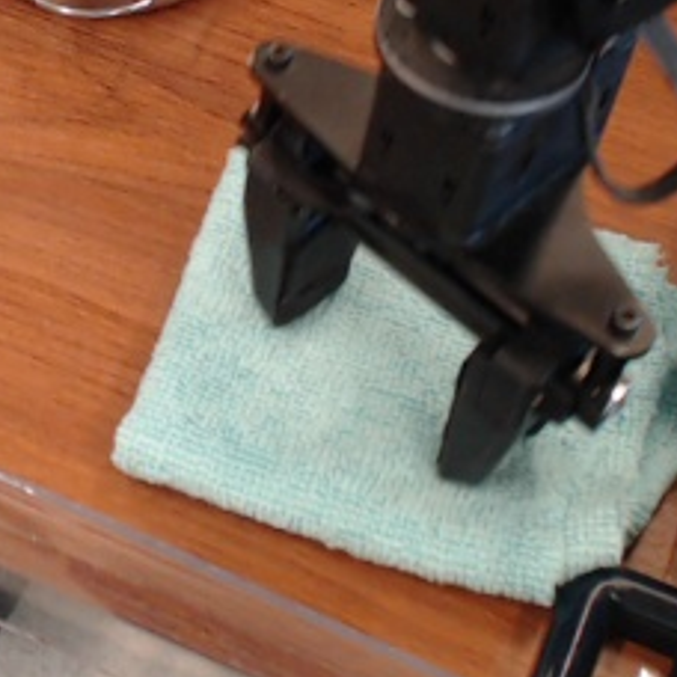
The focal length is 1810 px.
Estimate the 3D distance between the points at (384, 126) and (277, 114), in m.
0.047
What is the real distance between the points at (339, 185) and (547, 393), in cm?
6.2
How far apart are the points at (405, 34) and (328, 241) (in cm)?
9.3
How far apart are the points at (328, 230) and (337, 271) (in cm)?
2.2
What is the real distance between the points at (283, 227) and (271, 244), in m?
0.009
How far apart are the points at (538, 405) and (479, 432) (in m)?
0.015
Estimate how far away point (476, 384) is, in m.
0.361
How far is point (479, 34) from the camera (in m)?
0.314
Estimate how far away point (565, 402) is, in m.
0.357
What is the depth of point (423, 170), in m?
0.346
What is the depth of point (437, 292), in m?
0.373
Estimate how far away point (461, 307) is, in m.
0.369
